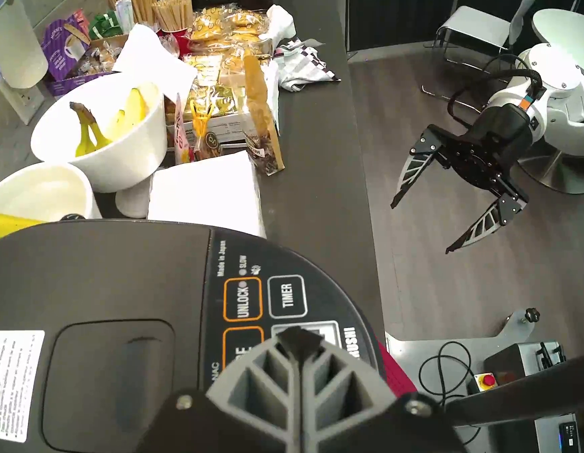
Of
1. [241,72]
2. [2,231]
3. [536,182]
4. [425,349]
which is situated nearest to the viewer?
[2,231]

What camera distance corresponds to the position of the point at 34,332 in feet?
0.461

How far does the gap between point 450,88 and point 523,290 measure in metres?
1.503

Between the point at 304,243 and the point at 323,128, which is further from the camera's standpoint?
the point at 323,128

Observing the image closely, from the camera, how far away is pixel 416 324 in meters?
1.286

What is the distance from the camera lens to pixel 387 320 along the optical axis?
130.2 centimetres

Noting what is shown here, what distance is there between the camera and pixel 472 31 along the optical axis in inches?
70.70

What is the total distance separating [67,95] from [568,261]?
6.546 ft

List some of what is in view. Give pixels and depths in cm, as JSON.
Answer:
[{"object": "UNLOCK button", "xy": [243, 300], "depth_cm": 15.3}]

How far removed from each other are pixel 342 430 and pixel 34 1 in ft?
2.642

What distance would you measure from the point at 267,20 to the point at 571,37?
1477 mm

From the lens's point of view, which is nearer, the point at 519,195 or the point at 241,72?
the point at 519,195

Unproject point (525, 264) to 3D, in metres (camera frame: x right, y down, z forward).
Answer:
(1.102, 0.169, 1.415)

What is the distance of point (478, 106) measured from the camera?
204.6 cm

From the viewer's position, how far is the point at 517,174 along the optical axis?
1.742m

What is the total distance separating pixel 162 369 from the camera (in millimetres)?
132

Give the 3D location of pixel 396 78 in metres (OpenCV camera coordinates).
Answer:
(0.732, -1.056, 2.260)

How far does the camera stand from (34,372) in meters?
0.129
